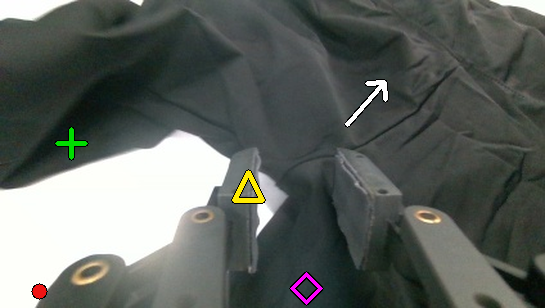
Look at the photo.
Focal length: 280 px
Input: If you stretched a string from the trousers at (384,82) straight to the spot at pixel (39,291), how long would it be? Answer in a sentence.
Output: I'd say 196 mm.
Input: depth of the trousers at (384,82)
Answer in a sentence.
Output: The depth is 173 mm.
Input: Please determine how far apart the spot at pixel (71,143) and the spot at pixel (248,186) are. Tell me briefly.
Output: Just about 95 mm.
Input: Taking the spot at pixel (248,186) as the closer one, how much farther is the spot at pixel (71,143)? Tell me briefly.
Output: Something like 46 mm.
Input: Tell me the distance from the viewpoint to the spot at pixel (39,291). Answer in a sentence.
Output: I'd say 102 mm.
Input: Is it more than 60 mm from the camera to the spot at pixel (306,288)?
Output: Yep.
